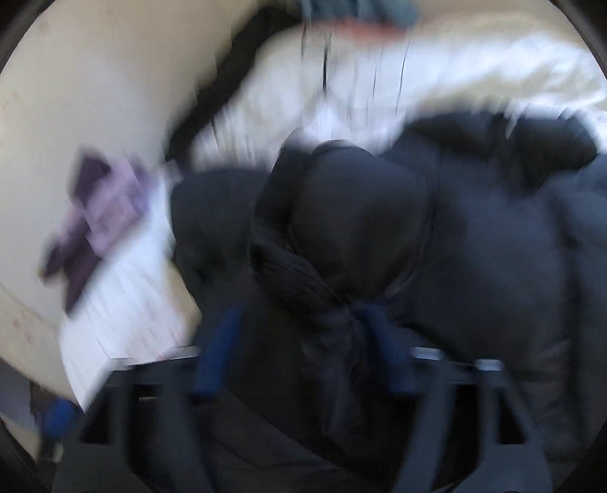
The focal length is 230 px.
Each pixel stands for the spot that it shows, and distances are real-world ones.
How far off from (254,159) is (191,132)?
26.0 cm

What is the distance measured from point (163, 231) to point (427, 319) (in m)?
0.429

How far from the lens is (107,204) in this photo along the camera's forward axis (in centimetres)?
33.1

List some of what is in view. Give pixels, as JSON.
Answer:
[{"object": "sleeve", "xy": [341, 227]}]

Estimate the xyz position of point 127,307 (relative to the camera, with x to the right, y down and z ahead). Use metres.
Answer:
(-0.309, 0.104, 0.320)

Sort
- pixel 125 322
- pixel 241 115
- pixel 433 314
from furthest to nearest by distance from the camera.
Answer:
pixel 241 115 → pixel 125 322 → pixel 433 314

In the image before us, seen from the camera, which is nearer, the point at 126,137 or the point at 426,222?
the point at 426,222

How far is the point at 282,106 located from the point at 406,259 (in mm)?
466

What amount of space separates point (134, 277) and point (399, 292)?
41.8cm

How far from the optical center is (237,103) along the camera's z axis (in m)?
0.516

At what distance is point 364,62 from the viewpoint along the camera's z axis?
15.21 inches

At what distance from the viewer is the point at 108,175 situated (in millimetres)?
326

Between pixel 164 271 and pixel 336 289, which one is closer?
pixel 336 289

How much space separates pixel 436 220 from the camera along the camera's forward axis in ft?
0.444

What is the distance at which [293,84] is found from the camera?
0.446 m

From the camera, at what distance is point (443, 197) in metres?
0.140

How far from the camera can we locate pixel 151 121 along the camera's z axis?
586 mm

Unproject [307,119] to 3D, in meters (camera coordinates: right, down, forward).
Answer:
(0.009, -0.259, 0.422)
